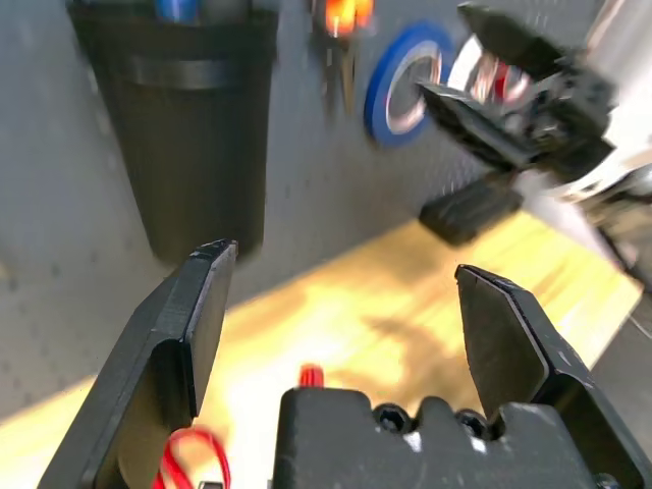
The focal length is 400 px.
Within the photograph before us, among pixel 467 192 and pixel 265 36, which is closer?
pixel 265 36

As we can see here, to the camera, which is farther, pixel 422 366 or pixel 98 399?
pixel 422 366

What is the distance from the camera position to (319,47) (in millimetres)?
306

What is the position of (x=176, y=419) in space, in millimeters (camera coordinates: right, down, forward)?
(-32, 38, 89)

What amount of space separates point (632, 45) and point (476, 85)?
0.340 metres

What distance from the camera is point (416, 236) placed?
55.7 cm

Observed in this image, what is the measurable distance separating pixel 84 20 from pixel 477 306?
158 millimetres

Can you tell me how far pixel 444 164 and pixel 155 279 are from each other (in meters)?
0.408

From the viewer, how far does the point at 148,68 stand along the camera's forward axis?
14.2 cm

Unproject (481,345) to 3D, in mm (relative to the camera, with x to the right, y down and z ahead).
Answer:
(42, 26, 106)

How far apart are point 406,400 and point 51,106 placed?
35.2 cm

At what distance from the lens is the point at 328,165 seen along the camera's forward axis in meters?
0.391

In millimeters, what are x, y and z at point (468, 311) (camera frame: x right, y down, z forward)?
(42, 18, 114)

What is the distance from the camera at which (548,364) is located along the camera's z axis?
79 millimetres

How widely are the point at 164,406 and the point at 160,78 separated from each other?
116 millimetres

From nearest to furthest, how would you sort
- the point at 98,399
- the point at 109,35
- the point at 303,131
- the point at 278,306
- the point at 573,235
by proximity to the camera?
the point at 98,399, the point at 109,35, the point at 303,131, the point at 278,306, the point at 573,235

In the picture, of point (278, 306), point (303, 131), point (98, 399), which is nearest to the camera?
point (98, 399)

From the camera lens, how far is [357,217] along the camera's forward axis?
0.478 m

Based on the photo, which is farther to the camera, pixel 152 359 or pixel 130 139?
pixel 130 139

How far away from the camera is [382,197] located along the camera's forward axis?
0.492 m

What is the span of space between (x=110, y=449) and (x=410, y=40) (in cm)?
38.1

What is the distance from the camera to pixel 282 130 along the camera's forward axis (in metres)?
0.328

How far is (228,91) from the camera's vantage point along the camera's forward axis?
0.520 feet
